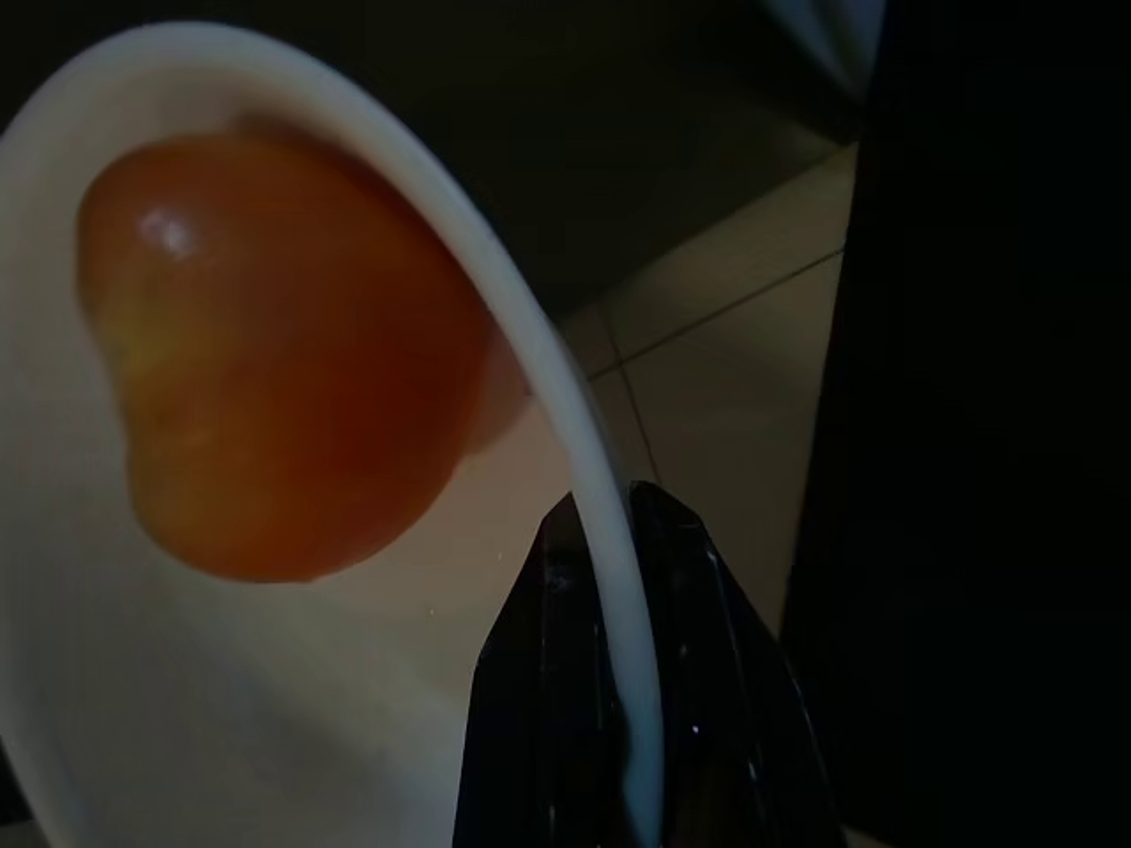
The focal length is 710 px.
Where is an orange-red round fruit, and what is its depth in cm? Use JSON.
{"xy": [292, 334], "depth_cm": 8.9}
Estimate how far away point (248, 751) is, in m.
0.152
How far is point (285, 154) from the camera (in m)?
0.092
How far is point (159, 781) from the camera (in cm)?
14.5
